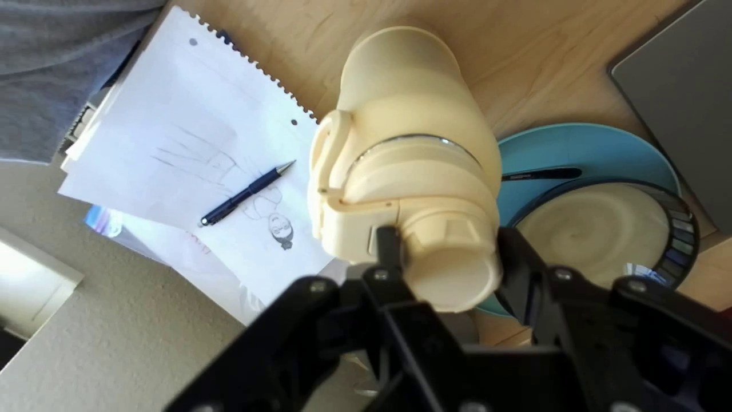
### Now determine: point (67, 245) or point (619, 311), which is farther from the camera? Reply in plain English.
point (67, 245)

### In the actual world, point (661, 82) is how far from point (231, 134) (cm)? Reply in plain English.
About 40.1 cm apart.

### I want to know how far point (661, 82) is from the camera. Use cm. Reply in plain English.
Estimated at 37.1 cm.

